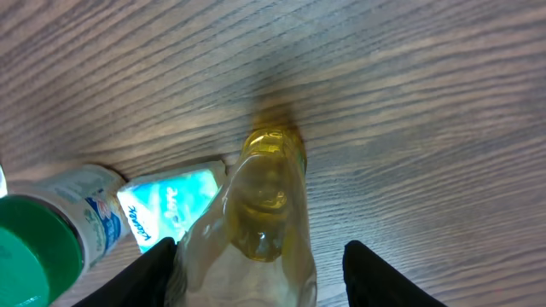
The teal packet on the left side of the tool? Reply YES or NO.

YES

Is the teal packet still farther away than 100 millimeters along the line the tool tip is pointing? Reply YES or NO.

NO

